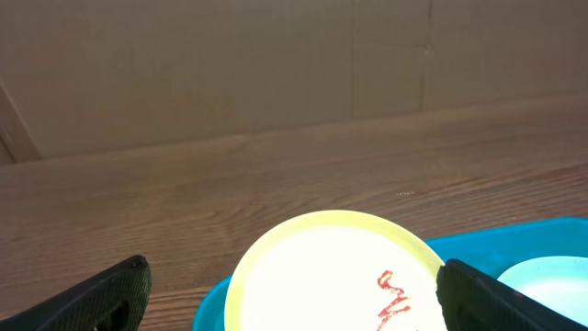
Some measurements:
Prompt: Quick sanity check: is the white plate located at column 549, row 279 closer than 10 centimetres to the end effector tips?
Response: no

